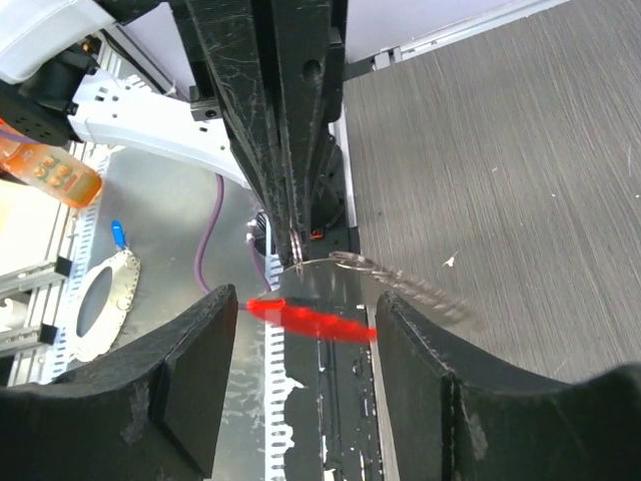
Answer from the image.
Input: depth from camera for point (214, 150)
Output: approximately 16.9in
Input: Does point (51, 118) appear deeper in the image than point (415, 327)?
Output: yes
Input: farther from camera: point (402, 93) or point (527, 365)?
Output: point (402, 93)
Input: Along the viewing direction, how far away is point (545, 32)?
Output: approximately 21.6in
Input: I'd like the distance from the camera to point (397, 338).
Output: approximately 4.2in
